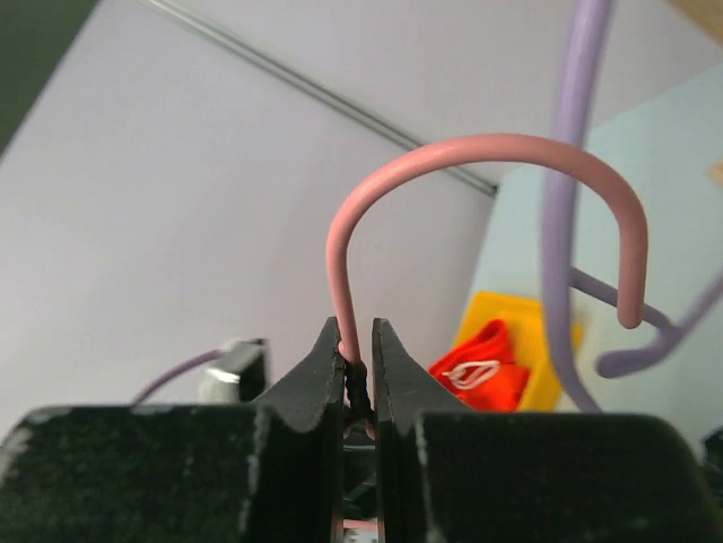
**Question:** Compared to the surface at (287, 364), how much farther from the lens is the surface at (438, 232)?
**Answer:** 6.1 inches

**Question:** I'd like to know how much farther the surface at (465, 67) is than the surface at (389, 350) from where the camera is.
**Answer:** 26.8 inches

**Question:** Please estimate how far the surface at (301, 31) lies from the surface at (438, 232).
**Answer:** 20.5 inches

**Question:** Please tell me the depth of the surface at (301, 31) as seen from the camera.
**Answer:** 33.0 inches

